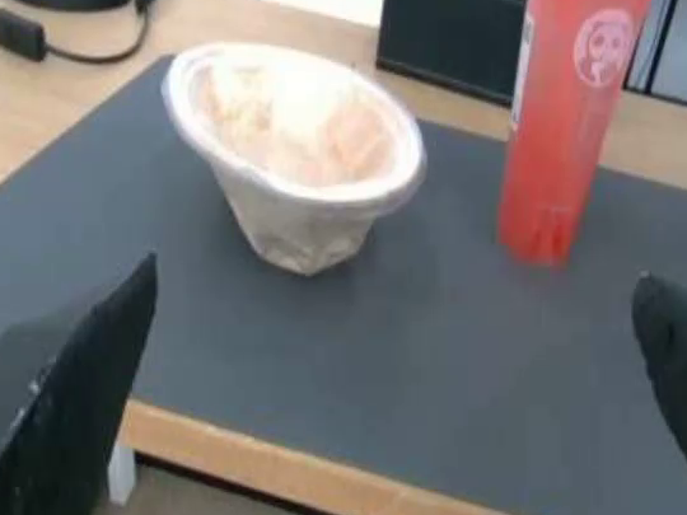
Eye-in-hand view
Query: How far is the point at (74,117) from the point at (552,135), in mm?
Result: Best guess: 362 millimeters.
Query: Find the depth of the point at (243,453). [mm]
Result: Depth: 293 millimeters.
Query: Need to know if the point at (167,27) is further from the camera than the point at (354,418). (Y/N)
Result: Y
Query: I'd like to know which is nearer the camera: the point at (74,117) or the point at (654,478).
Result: The closer one is the point at (654,478).
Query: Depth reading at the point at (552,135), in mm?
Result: Its depth is about 412 millimeters.
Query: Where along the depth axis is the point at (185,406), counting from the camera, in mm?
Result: About 301 millimeters.
